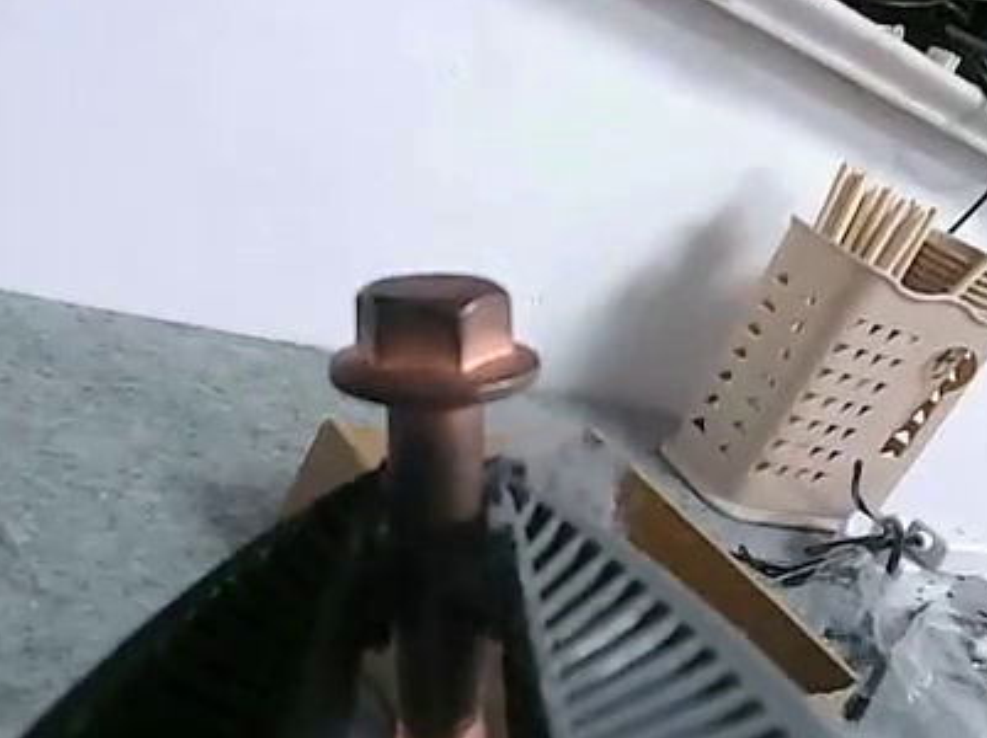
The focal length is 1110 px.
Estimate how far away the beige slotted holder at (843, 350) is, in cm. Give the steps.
True size ≈ 15.9 cm
Edges: (760, 520), (897, 281)
Size in pixels = √((897 − 760)² + (520 − 281)²) = 275 px
Distance = focal length × true size / size in pixels = 1110 × 15.9 / 275 = 64.2 cm
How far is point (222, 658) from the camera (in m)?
0.10
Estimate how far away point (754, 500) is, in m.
0.64
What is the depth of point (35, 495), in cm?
35.7
